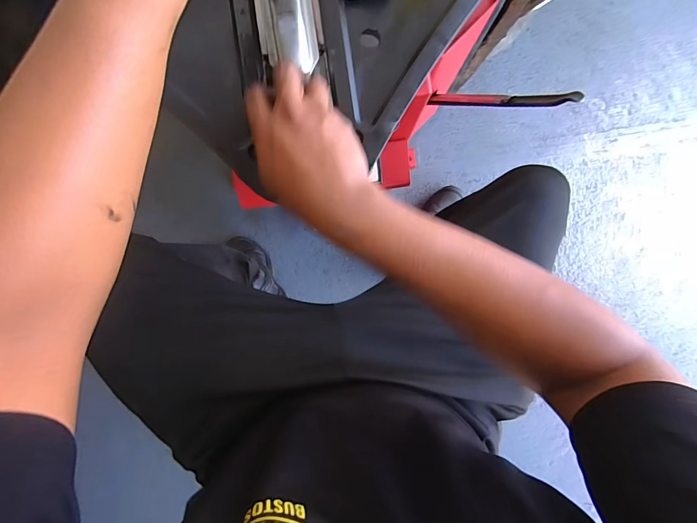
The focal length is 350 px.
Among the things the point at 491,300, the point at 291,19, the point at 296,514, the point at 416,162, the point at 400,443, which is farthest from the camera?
the point at 416,162

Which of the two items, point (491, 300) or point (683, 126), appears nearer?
point (491, 300)

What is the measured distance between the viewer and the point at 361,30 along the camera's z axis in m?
0.352

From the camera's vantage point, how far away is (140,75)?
0.201 metres

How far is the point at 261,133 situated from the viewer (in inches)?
10.97

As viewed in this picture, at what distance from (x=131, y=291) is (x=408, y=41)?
1.449 ft

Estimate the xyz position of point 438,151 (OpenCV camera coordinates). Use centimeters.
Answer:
(26.0, -31.7, 99.7)

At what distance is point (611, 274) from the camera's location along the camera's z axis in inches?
38.85

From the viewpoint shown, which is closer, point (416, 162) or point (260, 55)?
point (260, 55)

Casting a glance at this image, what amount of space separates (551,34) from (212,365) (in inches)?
48.82

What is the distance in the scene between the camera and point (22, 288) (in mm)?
181

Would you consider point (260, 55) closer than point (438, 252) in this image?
No

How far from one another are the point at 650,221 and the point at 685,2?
668 millimetres

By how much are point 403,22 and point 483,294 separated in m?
0.292

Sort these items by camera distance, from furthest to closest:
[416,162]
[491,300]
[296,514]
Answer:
[416,162]
[491,300]
[296,514]

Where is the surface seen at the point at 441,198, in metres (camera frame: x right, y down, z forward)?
(0.252, -0.171, 0.939)

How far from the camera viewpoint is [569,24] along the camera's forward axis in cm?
101.0

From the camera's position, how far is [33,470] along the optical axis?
0.537 feet

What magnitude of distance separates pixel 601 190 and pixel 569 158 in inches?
5.19

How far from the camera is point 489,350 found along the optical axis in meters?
0.267

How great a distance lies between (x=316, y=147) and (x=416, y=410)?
0.898 ft

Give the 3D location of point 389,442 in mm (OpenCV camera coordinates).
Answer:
(33, 146, 279)

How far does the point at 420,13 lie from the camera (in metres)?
0.355
